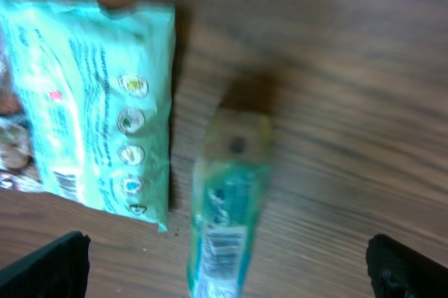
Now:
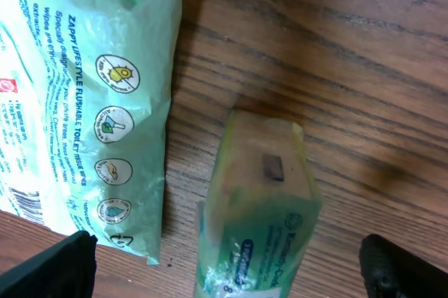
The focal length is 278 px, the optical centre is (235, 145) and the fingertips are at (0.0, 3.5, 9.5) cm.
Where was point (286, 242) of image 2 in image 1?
[245, 191]
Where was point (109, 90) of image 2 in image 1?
[127, 97]
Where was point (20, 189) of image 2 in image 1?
[61, 172]
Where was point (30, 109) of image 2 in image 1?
[71, 112]
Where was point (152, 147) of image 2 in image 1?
[159, 136]
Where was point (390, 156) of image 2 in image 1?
[336, 139]
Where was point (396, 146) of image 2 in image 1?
[339, 131]
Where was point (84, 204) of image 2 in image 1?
[110, 181]
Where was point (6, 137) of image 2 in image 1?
[54, 133]
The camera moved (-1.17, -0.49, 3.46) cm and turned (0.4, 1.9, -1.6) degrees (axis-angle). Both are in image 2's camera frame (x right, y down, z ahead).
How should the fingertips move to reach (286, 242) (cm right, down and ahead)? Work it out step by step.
In image 1: (245, 191)
Lens distortion: small
With the camera's turn undone = (245, 191) rotated by (-0.4, -1.9, 1.6) degrees = (234, 193)
Shift in x = 234 - 286 = -52 px
Pixels from centre = 234 - 235 = -1 px
Depth = (focal length * move right - pixels from centre * move ahead) / shift = (278 * (-1.17) - (-1) * 3.46) / (-52) = (-325.26 - (-3.46)) / (-52) = -321.8 / (-52) = 6.2 cm
Right of the camera = (x - centre x) * depth / focal length = (286 - 235) * 6.2 / 278 = 1.1 cm
Down from the camera = (y - centre y) * depth / focal length = (242 - 145) * 6.2 / 278 = 2.2 cm
Offset = (right, down, depth) - fingertips = (1.1, 2.2, 6.2) - (0.0, 3.5, 9.5) = (1.1, -1.3, -3.3) cm
Between the fingers? no
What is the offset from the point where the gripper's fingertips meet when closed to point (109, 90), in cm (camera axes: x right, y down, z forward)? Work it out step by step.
In image 1: (127, 97)
Lens distortion: small, but the shift is too small to rely on once the turn is undone
Depth: about 8.3 cm
Right of the camera = (x - centre x) * depth / focal length = (109 - 235) * 8.3 / 278 = -3.8 cm
Down from the camera = (y - centre y) * depth / focal length = (90 - 145) * 8.3 / 278 = -1.6 cm
Offset = (right, down, depth) - fingertips = (-3.8, -1.6, 8.3) - (0.0, 3.5, 9.5) = (-3.8, -5.1, -1.2) cm
Between the fingers? no
